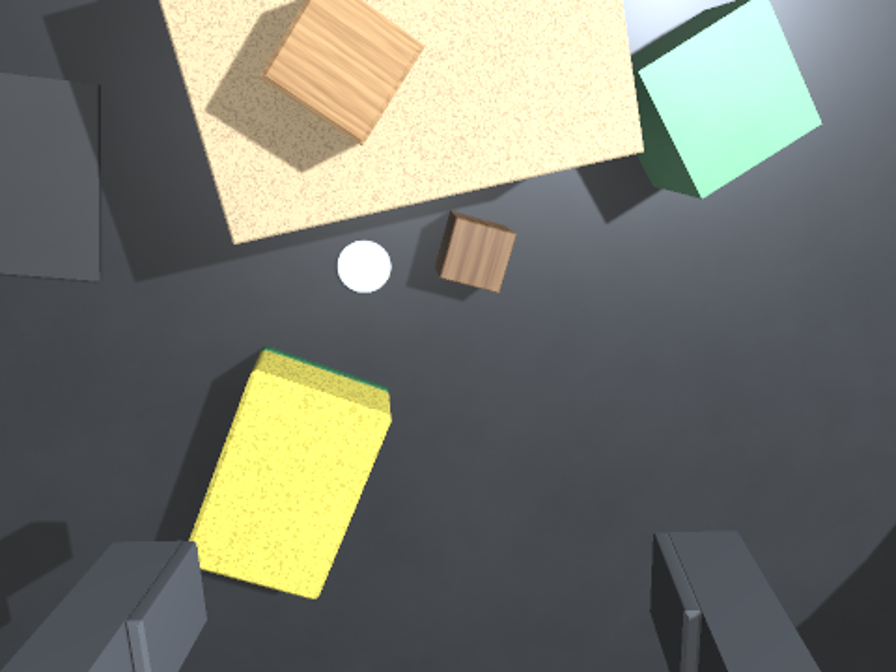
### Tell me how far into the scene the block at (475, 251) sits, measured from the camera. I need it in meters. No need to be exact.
~0.35 meters

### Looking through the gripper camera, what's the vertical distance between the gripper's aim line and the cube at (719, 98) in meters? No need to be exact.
0.07 meters up

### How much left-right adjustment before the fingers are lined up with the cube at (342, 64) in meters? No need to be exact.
0.03 meters to the left

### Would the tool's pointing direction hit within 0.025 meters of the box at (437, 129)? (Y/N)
N

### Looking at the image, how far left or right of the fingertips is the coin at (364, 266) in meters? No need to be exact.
0.05 meters to the left

